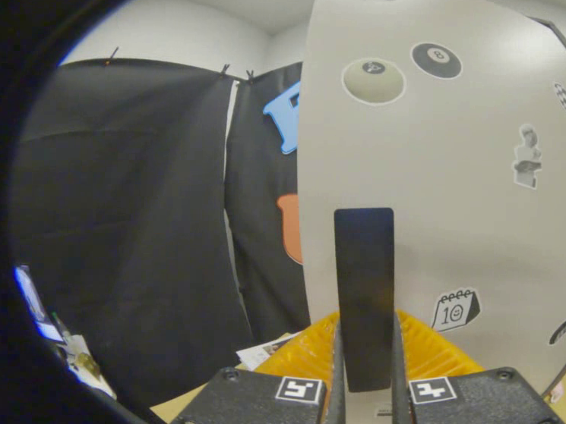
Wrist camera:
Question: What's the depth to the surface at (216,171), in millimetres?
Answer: 1132 mm

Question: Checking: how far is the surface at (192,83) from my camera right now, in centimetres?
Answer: 101.5 cm

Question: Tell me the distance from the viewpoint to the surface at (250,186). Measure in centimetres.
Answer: 111.3 cm

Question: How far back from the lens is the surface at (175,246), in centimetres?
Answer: 98.8 cm

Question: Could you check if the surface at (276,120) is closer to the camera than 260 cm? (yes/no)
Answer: Yes

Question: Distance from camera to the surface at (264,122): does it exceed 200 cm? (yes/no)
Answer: No

